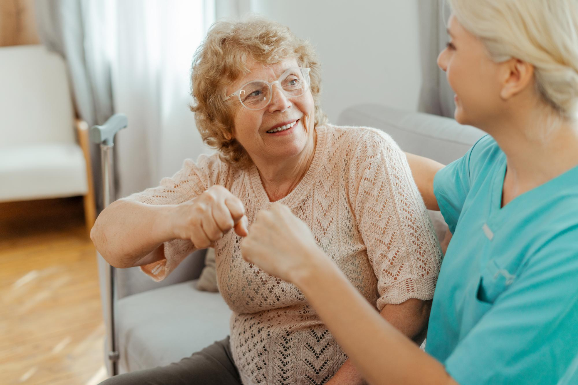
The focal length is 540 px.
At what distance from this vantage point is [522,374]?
73 cm

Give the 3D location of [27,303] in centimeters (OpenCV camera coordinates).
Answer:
(-141, 60, 290)

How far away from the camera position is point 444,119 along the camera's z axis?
5.36 feet

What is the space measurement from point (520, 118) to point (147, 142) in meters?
2.76

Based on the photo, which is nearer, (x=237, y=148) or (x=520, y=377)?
(x=520, y=377)

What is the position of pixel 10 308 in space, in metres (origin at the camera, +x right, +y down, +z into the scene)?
(-1.47, 0.62, 2.84)

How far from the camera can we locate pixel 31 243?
365 centimetres

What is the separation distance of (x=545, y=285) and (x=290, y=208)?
684mm

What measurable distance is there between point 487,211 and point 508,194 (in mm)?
46

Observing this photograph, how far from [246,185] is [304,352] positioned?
44 centimetres

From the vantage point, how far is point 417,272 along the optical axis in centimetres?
107

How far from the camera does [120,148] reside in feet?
10.6

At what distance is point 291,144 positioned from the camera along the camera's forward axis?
1.24 meters

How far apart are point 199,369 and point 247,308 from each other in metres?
0.24

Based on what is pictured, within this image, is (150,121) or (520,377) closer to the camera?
(520,377)

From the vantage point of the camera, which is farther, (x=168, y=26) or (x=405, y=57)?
(x=168, y=26)

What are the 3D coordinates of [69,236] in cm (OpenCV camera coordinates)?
(-154, 31, 379)

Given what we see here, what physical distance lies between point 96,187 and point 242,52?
2.92 meters

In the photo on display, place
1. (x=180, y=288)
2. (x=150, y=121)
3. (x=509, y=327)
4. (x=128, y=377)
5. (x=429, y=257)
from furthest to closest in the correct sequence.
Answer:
1. (x=150, y=121)
2. (x=180, y=288)
3. (x=128, y=377)
4. (x=429, y=257)
5. (x=509, y=327)

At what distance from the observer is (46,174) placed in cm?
344

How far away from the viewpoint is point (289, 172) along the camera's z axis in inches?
52.6

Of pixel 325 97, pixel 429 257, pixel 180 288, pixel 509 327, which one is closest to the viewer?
pixel 509 327

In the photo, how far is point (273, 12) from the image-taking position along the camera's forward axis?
2.75m
